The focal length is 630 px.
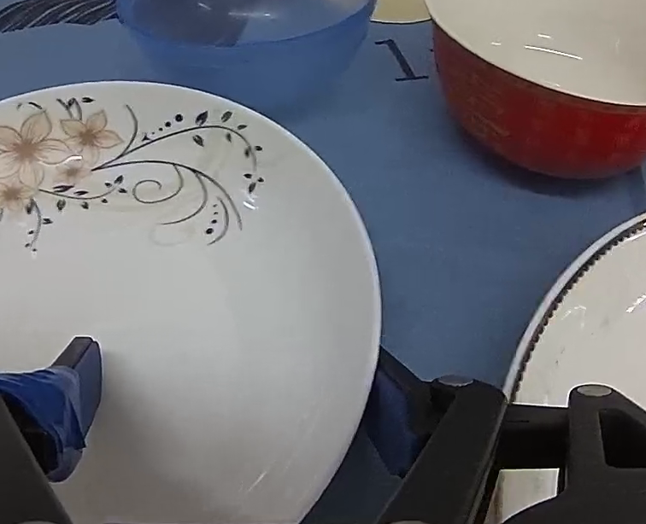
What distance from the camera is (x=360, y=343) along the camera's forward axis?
0.13 metres

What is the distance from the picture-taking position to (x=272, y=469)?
13.3 cm

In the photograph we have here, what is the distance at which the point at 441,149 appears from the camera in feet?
0.76

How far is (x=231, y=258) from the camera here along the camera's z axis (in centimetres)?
17.0

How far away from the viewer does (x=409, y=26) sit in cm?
28.9

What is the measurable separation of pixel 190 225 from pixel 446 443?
114 mm

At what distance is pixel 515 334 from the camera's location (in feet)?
0.60

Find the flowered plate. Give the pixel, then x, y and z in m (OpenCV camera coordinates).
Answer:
(144,239), at (-0.051, -0.006, 0.177)

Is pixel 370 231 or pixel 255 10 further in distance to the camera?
pixel 255 10

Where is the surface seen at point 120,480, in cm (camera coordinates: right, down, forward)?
(-4.5, 5.2, 13.6)

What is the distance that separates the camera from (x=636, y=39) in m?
0.22

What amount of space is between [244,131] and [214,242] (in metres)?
0.03

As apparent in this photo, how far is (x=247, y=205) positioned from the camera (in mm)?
172

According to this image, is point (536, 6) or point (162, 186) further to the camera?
point (536, 6)

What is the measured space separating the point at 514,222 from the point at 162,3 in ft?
0.54

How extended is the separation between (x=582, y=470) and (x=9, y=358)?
142mm

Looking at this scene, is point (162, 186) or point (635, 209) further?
point (635, 209)

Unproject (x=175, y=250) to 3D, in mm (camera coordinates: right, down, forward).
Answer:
(-41, -3, 175)
